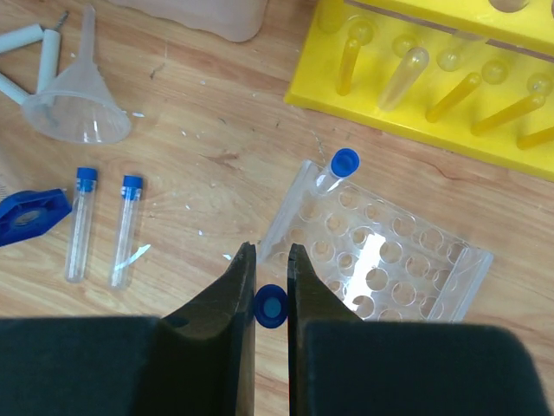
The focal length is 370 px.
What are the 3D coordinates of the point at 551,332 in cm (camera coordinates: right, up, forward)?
(19.2, -8.7, 25.0)

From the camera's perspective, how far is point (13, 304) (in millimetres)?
285

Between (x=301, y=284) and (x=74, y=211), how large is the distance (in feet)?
0.793

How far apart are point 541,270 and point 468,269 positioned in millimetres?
51

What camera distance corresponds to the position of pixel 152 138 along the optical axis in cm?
28.0

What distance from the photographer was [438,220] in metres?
0.260

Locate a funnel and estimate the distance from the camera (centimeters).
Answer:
[80, 104], 26.2 centimeters

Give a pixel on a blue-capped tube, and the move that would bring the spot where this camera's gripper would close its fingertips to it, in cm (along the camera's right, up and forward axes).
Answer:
[271,307], offset (-0.2, -1.3, -3.2)

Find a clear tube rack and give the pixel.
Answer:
[378, 260]

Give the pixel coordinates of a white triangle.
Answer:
(15,56)

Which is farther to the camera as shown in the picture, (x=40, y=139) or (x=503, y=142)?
(x=40, y=139)

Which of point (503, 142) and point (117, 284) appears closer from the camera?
point (503, 142)

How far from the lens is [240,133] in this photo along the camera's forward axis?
10.80 inches

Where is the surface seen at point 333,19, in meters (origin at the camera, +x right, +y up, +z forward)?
(0.037, 0.123, 0.240)

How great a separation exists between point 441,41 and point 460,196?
4.26 inches

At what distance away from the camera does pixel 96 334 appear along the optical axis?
34mm

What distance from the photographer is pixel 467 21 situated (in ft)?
0.574

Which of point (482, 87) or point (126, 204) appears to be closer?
point (482, 87)

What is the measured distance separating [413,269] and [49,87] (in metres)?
0.277

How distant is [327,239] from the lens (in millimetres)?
266

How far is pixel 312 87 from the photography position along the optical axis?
25.6 cm
